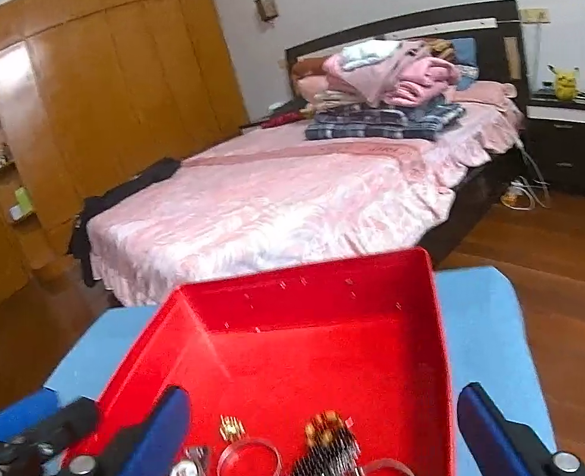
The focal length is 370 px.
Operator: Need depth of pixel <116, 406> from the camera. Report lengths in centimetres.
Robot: 24.4 centimetres
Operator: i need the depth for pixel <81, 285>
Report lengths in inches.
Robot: 92.3 inches
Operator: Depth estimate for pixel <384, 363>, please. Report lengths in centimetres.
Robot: 27.4 centimetres
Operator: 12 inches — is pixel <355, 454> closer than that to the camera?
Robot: yes
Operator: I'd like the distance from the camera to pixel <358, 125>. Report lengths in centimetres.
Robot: 129.9 centimetres
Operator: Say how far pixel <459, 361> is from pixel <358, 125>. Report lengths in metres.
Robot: 1.170 metres
